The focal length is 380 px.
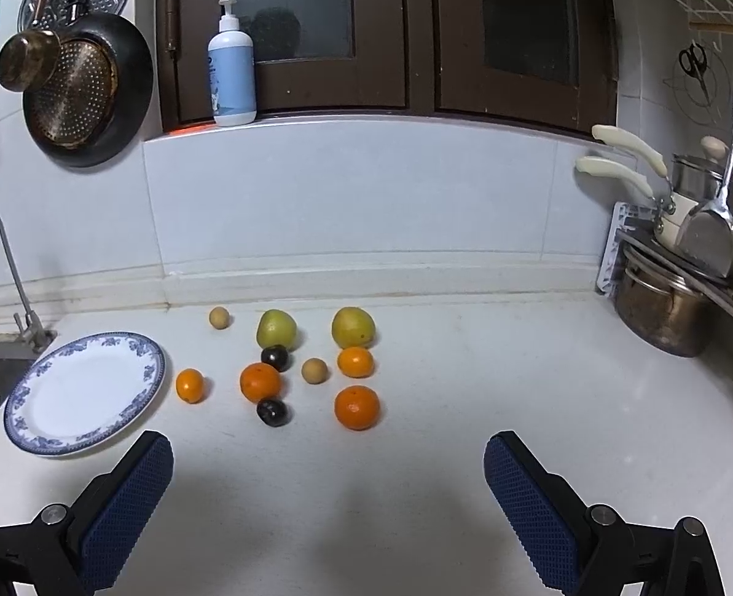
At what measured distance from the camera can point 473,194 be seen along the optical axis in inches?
20.03

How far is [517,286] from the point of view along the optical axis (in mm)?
565

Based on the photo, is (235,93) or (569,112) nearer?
(235,93)

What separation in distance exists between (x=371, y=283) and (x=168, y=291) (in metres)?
0.300

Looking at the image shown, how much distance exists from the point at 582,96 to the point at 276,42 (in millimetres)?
500

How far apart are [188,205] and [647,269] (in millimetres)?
648

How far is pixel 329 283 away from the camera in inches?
20.84

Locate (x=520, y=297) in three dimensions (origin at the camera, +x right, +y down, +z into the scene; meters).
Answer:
(0.239, -0.003, 0.557)

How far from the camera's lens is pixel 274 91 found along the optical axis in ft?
1.544

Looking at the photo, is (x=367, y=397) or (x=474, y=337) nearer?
(x=367, y=397)

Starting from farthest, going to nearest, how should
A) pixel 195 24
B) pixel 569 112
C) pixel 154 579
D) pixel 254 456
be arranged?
pixel 569 112
pixel 195 24
pixel 254 456
pixel 154 579

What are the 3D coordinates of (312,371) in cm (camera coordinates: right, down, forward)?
(-5.3, 7.2, 36.8)

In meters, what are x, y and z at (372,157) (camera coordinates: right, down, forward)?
(0.011, -0.182, 0.470)

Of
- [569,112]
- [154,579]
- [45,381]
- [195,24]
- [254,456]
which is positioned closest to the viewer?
[154,579]

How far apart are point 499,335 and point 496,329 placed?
0.037 ft

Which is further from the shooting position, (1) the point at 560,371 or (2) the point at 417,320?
(2) the point at 417,320

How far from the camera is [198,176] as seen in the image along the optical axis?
1.474 feet

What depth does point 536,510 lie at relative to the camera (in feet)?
0.240

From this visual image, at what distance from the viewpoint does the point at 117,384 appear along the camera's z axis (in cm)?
34.6

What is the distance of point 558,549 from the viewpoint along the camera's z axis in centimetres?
6.1

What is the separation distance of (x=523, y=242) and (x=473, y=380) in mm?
274

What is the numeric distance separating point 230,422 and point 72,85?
0.463 metres

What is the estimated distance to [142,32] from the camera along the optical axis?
348 millimetres
